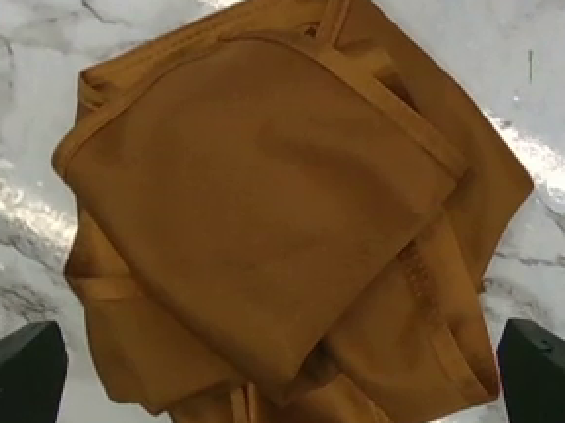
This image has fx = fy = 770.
the napkin located at <285, 234> span across:
21.3 cm.
